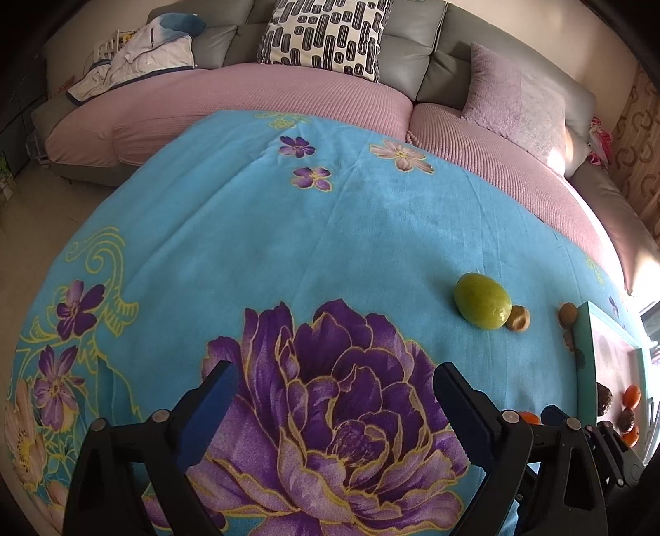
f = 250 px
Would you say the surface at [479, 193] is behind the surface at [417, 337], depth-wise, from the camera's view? yes
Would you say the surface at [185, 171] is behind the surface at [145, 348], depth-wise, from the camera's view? yes
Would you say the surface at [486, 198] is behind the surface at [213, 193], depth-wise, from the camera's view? yes
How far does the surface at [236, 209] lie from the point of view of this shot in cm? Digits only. 18.6
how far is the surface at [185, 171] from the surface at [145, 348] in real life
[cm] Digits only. 17.5
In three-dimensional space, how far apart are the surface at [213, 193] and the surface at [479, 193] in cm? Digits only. 31.5
